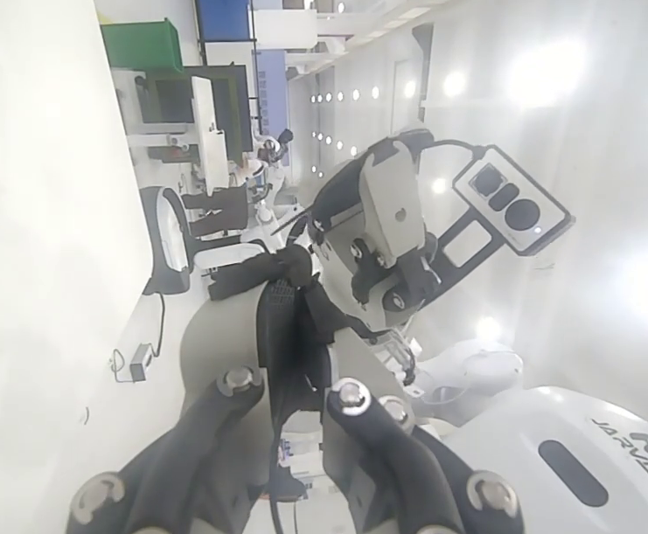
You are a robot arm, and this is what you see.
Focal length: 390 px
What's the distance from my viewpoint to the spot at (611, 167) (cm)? 442.5cm.
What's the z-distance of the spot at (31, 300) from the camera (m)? 0.338m.
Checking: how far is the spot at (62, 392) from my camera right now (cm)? 36.7cm.
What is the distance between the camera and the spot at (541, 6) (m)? 4.956m.
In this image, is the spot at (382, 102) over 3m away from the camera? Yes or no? Yes.
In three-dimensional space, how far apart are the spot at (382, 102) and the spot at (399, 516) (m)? 7.614m.
